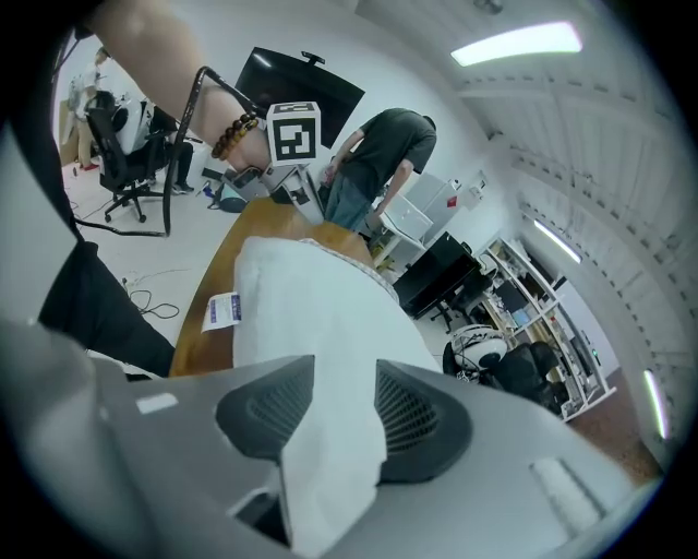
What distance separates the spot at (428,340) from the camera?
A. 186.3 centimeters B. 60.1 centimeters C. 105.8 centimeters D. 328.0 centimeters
A.
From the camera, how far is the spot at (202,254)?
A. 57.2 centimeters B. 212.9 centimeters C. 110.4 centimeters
C.
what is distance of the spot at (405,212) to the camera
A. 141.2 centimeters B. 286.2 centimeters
A.
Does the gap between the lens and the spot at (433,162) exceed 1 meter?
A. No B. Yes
B.
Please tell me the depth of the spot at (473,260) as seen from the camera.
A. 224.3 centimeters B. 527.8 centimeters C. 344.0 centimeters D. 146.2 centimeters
D.
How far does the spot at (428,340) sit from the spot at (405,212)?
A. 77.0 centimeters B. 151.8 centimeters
B.
